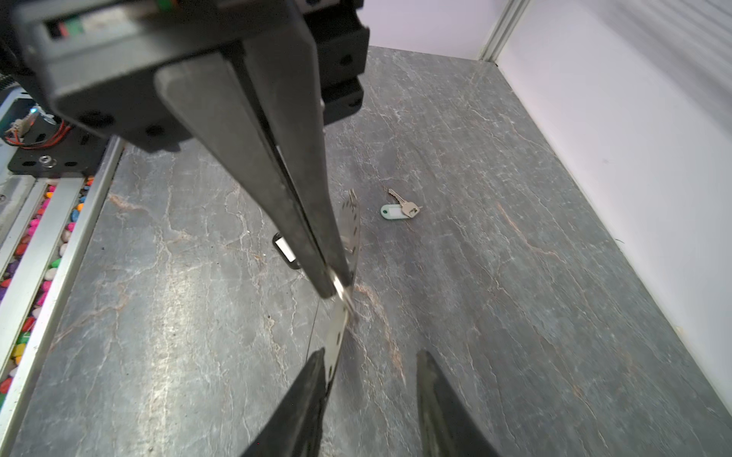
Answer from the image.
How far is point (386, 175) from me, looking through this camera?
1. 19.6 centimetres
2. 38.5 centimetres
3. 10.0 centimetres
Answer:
2.
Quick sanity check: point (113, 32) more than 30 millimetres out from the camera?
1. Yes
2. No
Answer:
1.
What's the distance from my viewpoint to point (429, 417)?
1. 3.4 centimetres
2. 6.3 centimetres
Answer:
2.
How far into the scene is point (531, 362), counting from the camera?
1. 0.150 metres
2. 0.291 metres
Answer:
2.
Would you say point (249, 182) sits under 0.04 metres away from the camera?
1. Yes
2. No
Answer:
2.
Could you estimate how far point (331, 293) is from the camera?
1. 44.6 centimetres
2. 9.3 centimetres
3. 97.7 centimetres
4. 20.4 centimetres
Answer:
2.
